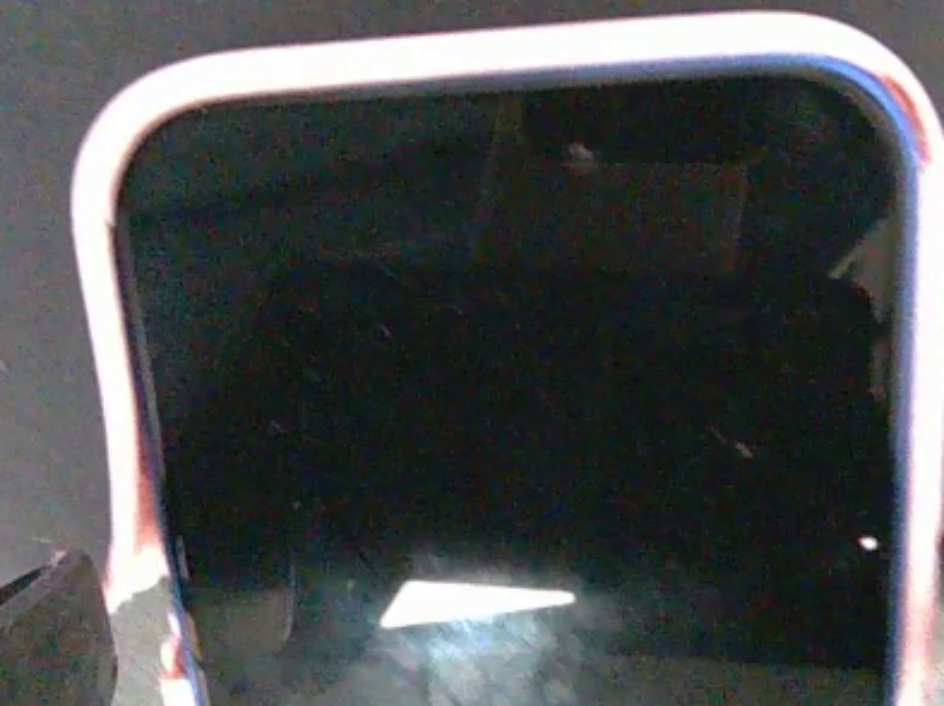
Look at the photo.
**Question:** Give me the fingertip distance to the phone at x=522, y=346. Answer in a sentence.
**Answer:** The gap between the jaw tips and the phone at x=522, y=346 is about 3 centimeters.

